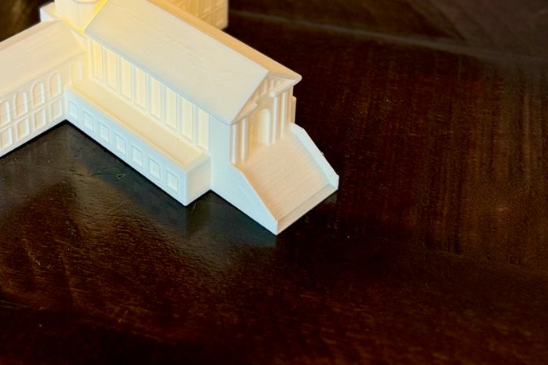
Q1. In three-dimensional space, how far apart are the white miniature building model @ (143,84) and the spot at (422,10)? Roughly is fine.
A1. Approx. 18 centimeters.

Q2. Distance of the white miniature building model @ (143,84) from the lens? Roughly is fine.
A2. Approx. 62 centimeters.

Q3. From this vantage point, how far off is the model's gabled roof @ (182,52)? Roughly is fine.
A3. Approx. 61 centimeters.

